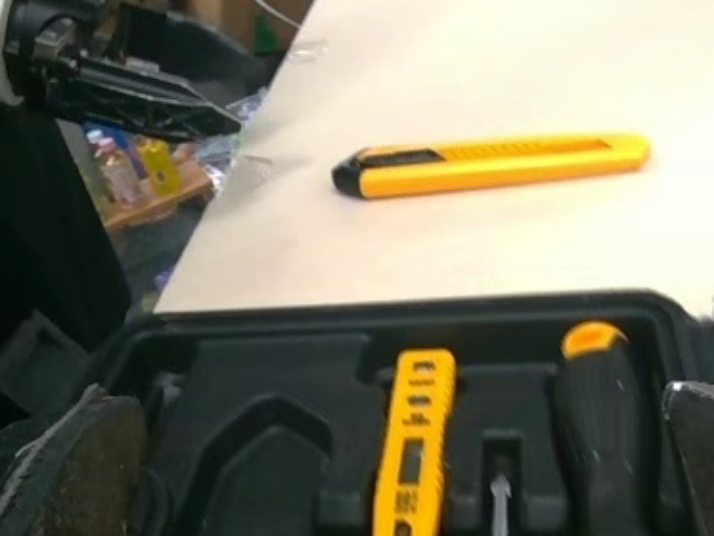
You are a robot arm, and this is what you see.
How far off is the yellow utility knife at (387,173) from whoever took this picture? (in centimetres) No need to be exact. 33
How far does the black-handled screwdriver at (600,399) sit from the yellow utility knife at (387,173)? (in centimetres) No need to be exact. 17
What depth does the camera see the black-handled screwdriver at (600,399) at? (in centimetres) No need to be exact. 20
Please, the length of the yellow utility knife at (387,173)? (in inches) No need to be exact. 5
